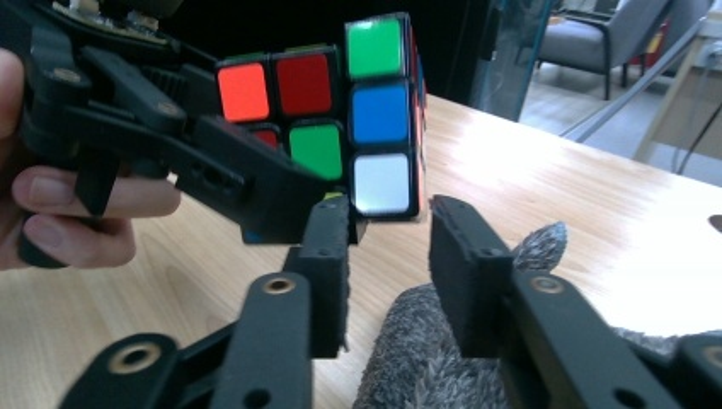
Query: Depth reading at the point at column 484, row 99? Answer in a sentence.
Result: The distance from the camera to the point at column 484, row 99 is 1.738 m.
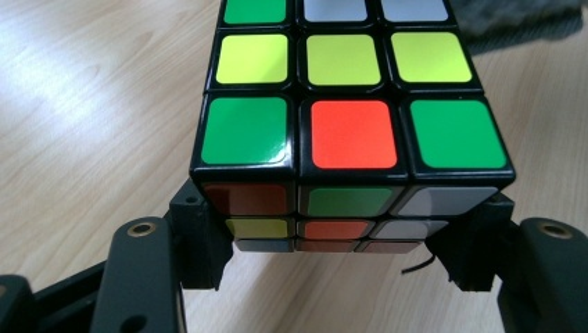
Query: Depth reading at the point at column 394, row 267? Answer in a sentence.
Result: The distance from the camera to the point at column 394, row 267 is 0.140 m.
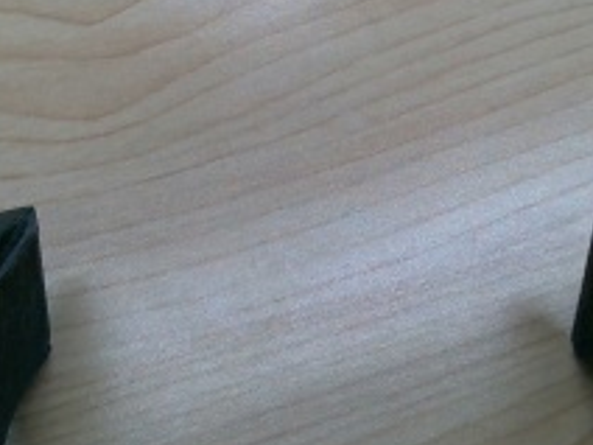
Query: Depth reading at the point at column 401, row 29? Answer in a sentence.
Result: The distance from the camera to the point at column 401, row 29 is 0.135 m.
